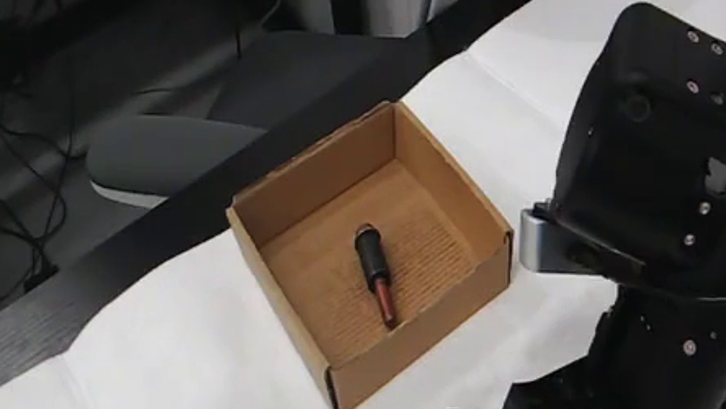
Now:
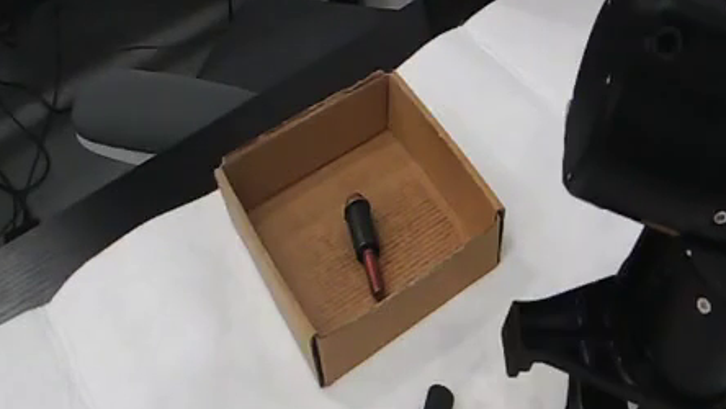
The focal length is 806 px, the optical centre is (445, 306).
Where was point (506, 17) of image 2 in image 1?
[509, 39]
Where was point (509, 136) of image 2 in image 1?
[513, 160]
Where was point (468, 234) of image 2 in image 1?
[477, 258]
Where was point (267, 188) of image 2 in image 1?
[278, 224]
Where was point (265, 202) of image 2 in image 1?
[277, 237]
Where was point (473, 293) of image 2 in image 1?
[484, 317]
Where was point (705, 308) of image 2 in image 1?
moved
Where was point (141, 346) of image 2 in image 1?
[159, 385]
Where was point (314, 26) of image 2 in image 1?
[320, 62]
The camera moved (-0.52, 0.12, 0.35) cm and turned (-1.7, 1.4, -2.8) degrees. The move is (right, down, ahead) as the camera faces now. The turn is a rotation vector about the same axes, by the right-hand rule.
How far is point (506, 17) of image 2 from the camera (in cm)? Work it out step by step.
Match in image 1: (509, 39)
Lens distortion: small
With the camera's turn undone = (509, 39) rotated by (1.7, -1.4, 2.8) degrees = (503, 16)
Disparity in x = 503 - 506 = -3 px, too small to triangulate
Depth: about 66.2 cm
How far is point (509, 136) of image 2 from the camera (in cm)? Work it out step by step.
Match in image 1: (513, 160)
Lens distortion: small
With the camera's turn undone = (513, 160) rotated by (1.7, -1.4, 2.8) degrees = (501, 139)
Disparity in x = 501 - 509 = -8 px, too small to triangulate
Depth: about 57.4 cm
